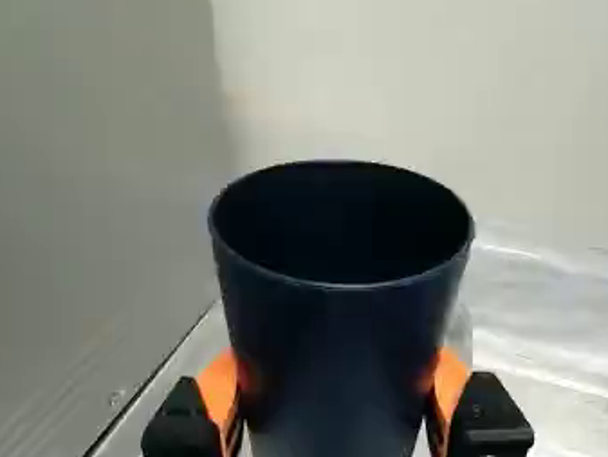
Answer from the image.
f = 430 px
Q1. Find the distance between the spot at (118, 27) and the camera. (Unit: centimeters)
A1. Relative to the camera, the spot at (118, 27) sits at a depth of 24.9cm.

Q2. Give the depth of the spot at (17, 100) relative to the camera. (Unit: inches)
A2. Looking through the camera, the spot at (17, 100) is about 8.0in away.

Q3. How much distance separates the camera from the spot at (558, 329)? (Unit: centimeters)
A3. Measured from the camera, the spot at (558, 329) is 37.1cm away.

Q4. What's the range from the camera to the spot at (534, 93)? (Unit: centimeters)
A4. In this image, the depth of the spot at (534, 93) is roughly 32.7cm.

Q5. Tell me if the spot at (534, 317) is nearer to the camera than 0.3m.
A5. no

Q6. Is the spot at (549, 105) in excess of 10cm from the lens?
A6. yes

